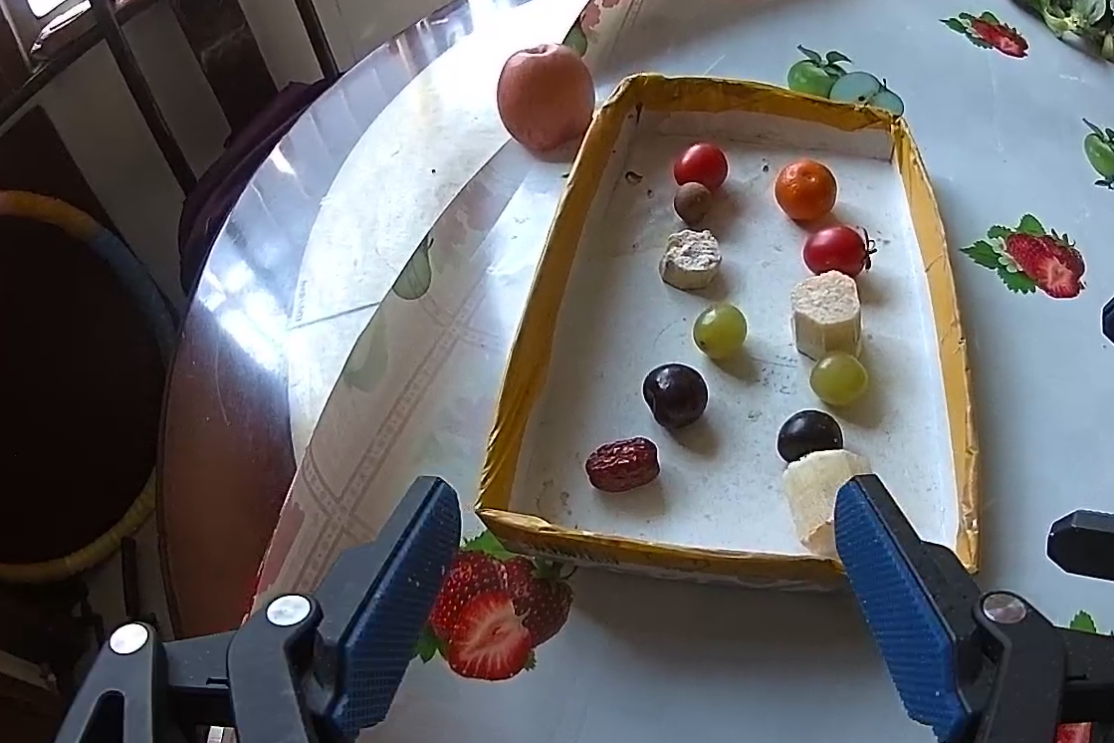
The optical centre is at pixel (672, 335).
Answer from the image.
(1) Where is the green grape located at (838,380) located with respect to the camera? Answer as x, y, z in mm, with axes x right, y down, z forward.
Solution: (84, 26, 258)
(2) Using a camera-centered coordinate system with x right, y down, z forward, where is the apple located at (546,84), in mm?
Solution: (-65, -155, 376)
